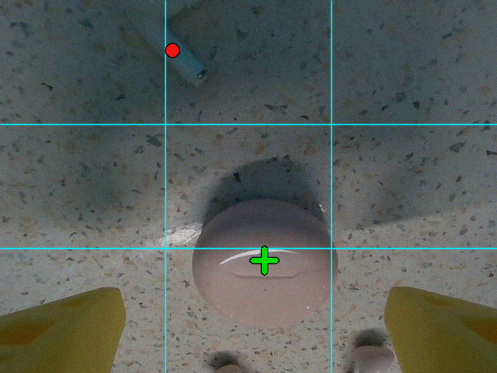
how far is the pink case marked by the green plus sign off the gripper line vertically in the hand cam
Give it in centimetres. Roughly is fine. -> 1 centimeter up.
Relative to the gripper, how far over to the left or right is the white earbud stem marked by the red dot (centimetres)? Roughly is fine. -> 2 centimeters left.
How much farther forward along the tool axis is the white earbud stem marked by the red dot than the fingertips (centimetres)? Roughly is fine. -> 2 centimeters.
